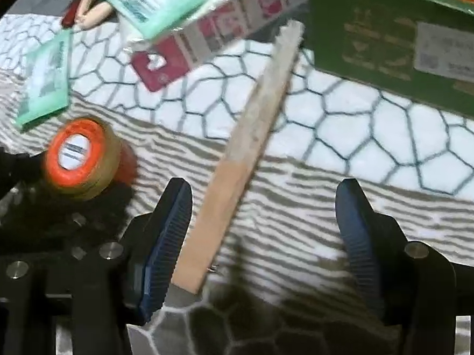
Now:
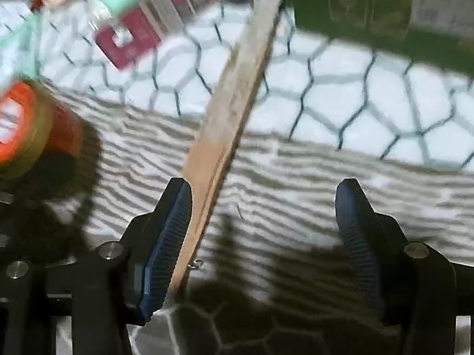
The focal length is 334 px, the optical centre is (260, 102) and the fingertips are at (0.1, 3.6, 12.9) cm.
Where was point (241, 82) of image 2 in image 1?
[263, 112]
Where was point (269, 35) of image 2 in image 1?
[289, 72]
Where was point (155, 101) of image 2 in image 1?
[183, 123]
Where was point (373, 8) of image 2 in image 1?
[382, 52]
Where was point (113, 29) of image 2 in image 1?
[147, 54]
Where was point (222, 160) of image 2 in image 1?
[243, 179]
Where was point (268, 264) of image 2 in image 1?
[278, 271]
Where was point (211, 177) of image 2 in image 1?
[233, 194]
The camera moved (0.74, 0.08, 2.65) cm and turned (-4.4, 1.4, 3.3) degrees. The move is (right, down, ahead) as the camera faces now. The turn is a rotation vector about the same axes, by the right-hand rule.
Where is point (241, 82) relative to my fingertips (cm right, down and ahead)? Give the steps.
In image 1: (263, 112)
Lens distortion: small
Without the rotation = (263, 112) rotated by (4.4, -1.4, -3.3) degrees = (255, 86)
Disparity in x = 255 - 241 = 14 px
Pixels from centre = 255 - 260 = -5 px
Depth = (focal length × move right - pixels from centre × move ahead) / disparity = (334 × 0.74 - (-5) × 2.65) / 14 = (247.16 - (-13.25)) / 14 = 260.41 / 14 = 18.6 cm
Right of the camera = (x - centre x) × depth / focal length = (241 - 260) × 18.6 / 334 = -1.1 cm
Down from the camera = (y - centre y) × depth / focal length = (82 - 102) × 18.6 / 334 = -1.1 cm
Offset = (right, down, depth) - fingertips = (-1.1, -1.1, 18.6) - (0.1, 3.6, 12.9) = (-1.2, -4.7, 5.7) cm
If I closed now, would that point be between the fingertips? no
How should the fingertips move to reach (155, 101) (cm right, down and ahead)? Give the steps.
In image 1: (183, 123)
Lens distortion: too large to triangulate
Depth ≈ 21.0 cm
Right of the camera ≈ -6.9 cm
Down from the camera ≈ -0.1 cm
Offset = (right, down, depth) - fingertips = (-6.9, -0.1, 21.0) - (0.1, 3.6, 12.9) = (-7.0, -3.7, 8.1) cm
If I closed now, would that point be between the fingertips? no
